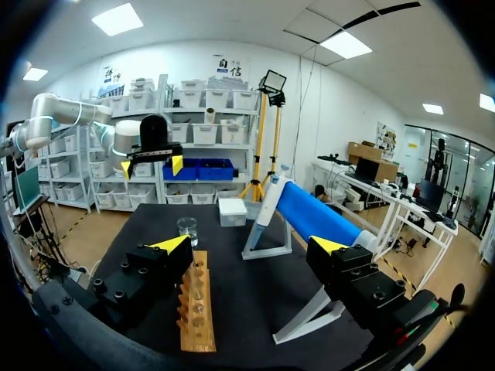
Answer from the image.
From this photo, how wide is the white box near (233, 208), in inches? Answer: 4.1
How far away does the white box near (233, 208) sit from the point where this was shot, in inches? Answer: 25.6
